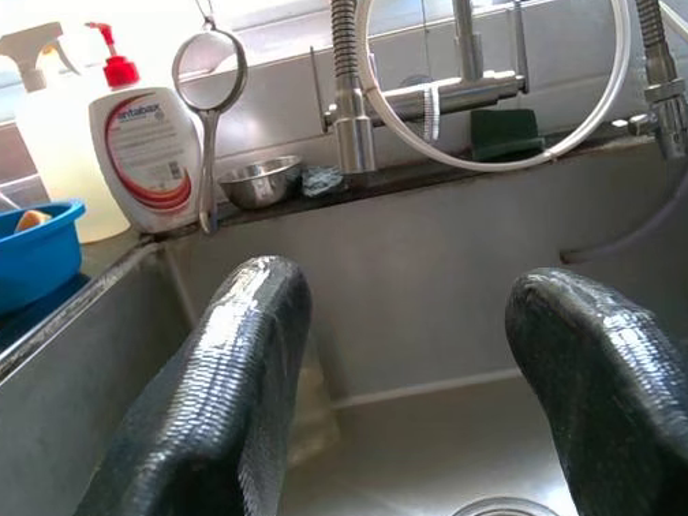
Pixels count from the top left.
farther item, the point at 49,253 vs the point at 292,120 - The point at 292,120.
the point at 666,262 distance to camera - 507mm.
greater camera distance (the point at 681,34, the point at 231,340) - The point at 681,34.
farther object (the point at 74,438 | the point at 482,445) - The point at 482,445.
